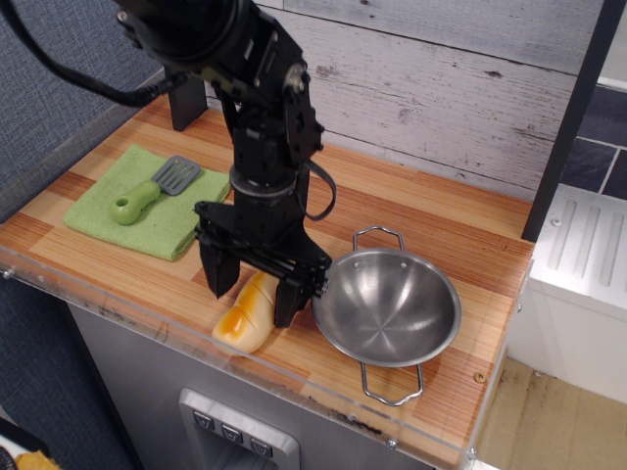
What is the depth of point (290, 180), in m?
0.351
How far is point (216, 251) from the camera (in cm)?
39.5
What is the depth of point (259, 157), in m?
0.333
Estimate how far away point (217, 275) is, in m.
0.410
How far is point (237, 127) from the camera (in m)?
0.328
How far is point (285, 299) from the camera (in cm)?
38.4
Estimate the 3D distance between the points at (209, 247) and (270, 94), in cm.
14.0
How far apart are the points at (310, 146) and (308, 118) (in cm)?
2.1
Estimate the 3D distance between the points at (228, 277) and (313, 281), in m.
0.078
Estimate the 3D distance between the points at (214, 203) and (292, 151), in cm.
9.6
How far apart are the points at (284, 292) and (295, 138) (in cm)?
10.6
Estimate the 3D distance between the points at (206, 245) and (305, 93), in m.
0.135
